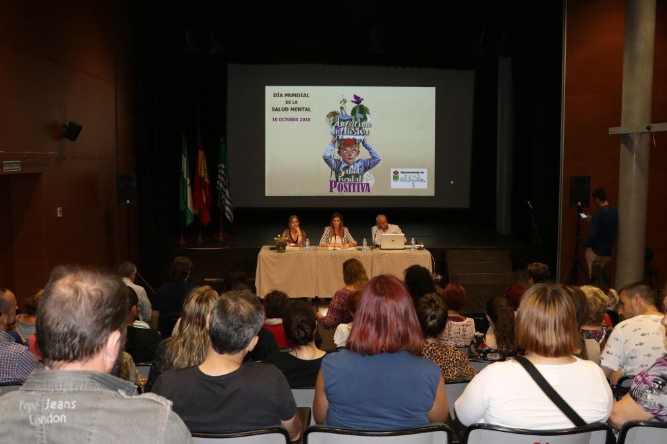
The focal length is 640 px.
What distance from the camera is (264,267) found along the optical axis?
770 centimetres

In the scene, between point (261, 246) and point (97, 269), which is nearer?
point (97, 269)

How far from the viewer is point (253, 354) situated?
3.64m

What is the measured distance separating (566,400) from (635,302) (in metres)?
1.74

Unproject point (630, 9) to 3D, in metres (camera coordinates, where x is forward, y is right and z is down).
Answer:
(6.82, 3.21, -2.29)

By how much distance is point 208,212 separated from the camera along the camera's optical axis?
10.4m

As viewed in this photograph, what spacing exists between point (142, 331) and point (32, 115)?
3.59 meters

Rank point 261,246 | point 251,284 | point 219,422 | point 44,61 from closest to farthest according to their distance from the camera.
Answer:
1. point 219,422
2. point 251,284
3. point 44,61
4. point 261,246

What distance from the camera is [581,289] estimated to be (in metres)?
3.88

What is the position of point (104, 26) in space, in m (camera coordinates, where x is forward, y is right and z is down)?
(8.21, -2.95, -2.51)

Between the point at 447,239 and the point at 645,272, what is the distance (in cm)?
314

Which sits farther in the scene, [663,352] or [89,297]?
[663,352]

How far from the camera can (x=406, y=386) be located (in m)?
2.22

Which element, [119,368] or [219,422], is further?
[219,422]

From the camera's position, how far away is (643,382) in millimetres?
2137

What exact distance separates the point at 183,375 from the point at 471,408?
3.21 ft

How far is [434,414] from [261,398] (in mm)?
631

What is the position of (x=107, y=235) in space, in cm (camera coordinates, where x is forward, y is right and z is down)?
(845, -298, 17)

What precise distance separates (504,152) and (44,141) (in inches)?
313

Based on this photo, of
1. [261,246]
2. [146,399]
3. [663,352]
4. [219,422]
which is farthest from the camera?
[261,246]

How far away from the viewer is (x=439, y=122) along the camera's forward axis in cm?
1110

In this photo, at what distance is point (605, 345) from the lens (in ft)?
11.7

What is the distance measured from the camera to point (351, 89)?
10.8 m
